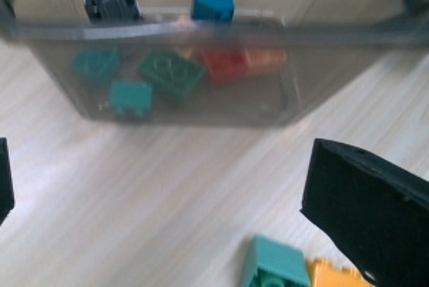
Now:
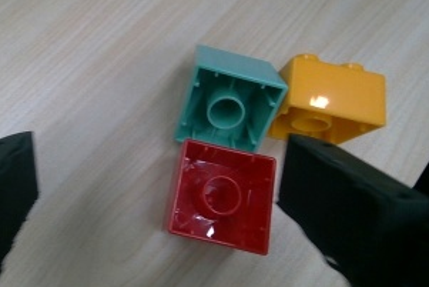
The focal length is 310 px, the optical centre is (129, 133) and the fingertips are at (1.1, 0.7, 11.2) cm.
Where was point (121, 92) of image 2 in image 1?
[206, 255]
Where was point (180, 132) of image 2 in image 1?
out of view
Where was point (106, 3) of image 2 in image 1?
[195, 189]
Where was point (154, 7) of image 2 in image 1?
[226, 195]
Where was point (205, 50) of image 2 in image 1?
[260, 242]
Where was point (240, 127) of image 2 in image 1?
out of view
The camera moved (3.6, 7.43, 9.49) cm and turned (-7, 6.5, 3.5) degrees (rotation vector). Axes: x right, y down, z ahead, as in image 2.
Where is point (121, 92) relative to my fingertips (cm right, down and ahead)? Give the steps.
Same point in image 1: (206, 255)
Lens distortion: small
Without the rotation = (206, 255) rotated by (7, -6.5, -3.5) degrees = (173, 207)
Shift in y = 207 - 92 = 115 px
Pixels from centre = 207 - 133 = 74 px
Depth = (focal length * move down - pixels from centre * move ahead) / shift = (310 * 7.43 - 74 * 9.49) / 115 = (2303.3 - 702.26) / 115 = 1601.04 / 115 = 13.9 cm
Right of the camera = (x - centre x) * depth / focal length = (121 - 129) * 13.9 / 310 = -0.4 cm
Down from the camera = (y - centre y) * depth / focal length = (92 - 133) * 13.9 / 310 = -1.8 cm
Offset = (right, down, depth) - fingertips = (-0.4, -1.8, 13.9) - (1.1, 0.7, 11.2) = (-1.5, -2.5, 2.7) cm
Between the fingers? no
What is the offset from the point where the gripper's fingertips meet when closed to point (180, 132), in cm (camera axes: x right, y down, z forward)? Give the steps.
Same point in image 1: out of view, so can't triangulate
Depth by eye ~ 12.1 cm
Right of the camera = (x - centre x) * depth / focal length = (180 - 129) * 12.1 / 310 = 2.0 cm
Down from the camera = (y - centre y) * depth / focal length = (132 - 133) * 12.1 / 310 = 0.0 cm
Offset = (right, down, depth) - fingertips = (2.0, 0.0, 12.1) - (1.1, 0.7, 11.2) = (0.9, -0.7, 0.9) cm
Between the fingers? maybe
